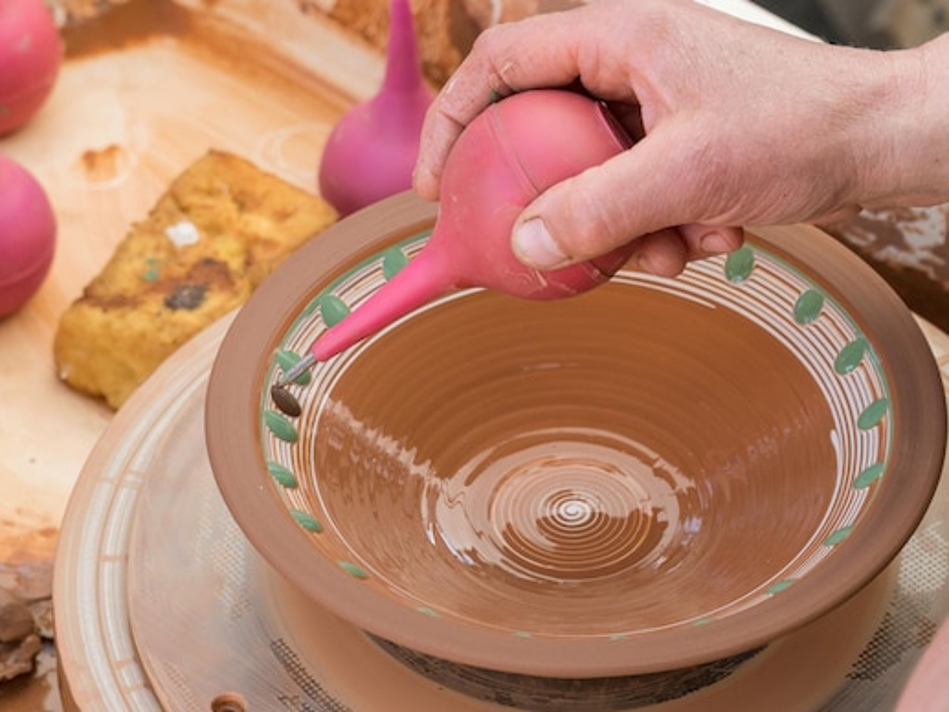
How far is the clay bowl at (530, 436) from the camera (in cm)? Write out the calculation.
Edge pixels: (204, 403), (944, 464)
Real span ≈ 22.7 cm
Apparent span = √((944 - 204)² + (464 - 403)²) = 743 px
Focal length ≈ 3290 px
Depth = focal length × real span / apparent span = 3290 × 22.7 / 743 = 100.5 cm
